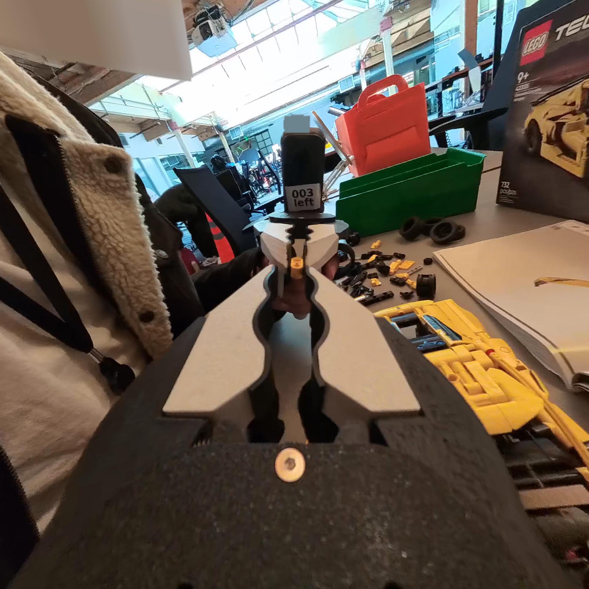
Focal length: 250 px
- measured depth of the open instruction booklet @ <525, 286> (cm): 29
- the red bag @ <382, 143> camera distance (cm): 94
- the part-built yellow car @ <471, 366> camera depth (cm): 16
